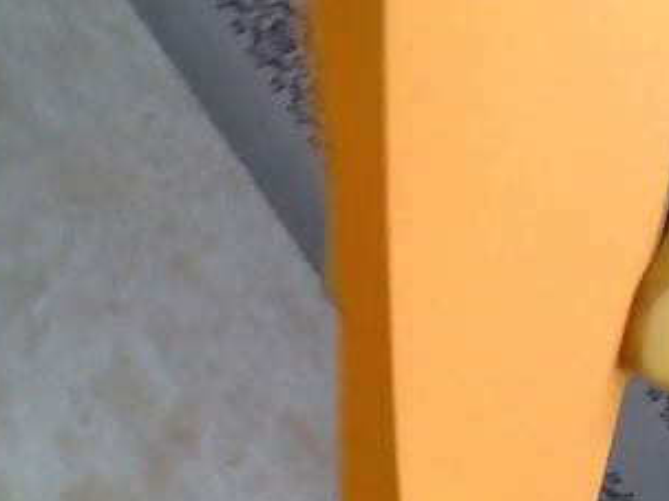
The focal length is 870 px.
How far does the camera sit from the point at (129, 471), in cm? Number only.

45.5

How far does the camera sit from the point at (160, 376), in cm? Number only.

51.3

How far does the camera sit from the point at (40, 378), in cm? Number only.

44.2

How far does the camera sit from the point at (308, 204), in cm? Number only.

79.7

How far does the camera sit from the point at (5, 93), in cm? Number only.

53.8

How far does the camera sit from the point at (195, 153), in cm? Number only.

68.6

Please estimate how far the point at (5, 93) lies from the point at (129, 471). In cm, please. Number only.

24.0

